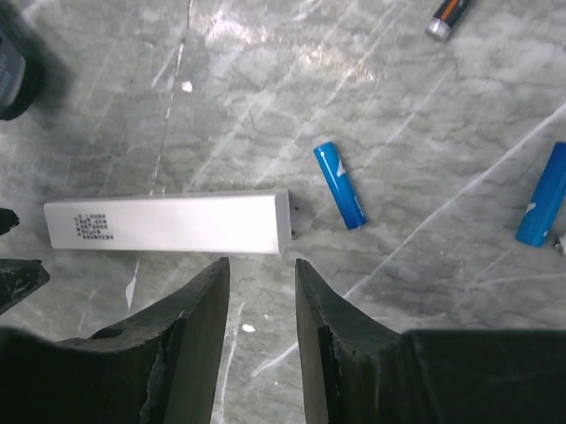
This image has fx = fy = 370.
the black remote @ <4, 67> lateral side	left
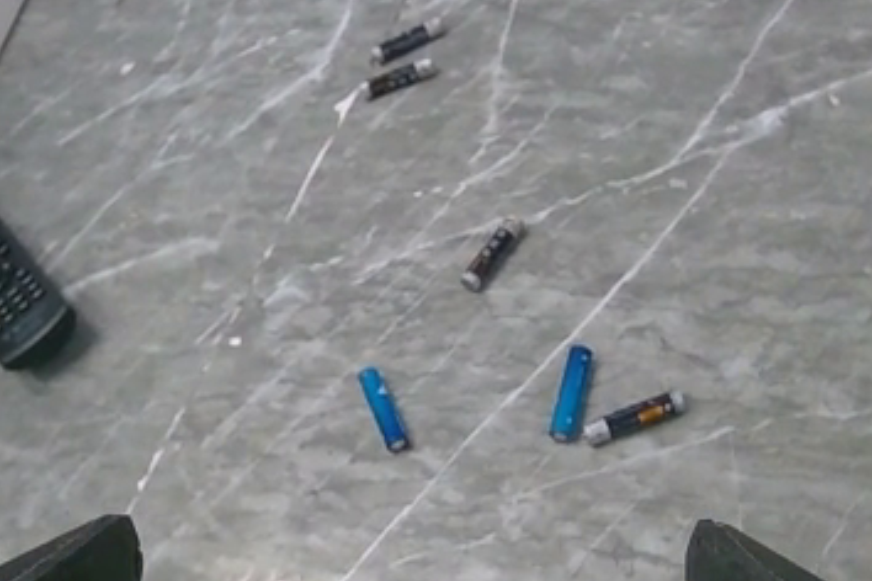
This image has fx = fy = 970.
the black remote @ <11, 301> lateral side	left
